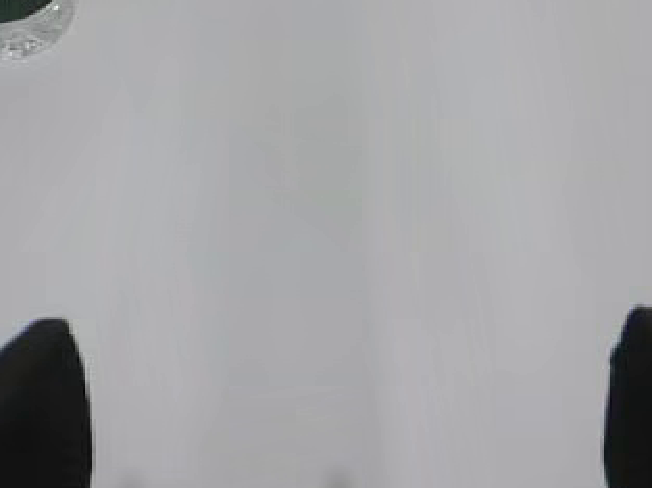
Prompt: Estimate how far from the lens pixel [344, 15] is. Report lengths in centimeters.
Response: around 50.9 centimeters

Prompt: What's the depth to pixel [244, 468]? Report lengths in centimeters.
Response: around 36.4 centimeters

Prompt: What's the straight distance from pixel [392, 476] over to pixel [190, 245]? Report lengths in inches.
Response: around 5.0 inches

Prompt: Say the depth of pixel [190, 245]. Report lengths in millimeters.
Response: around 421 millimeters

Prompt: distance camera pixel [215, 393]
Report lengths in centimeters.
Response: around 38.1 centimeters

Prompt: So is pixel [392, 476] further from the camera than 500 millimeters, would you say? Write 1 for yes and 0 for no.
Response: 0

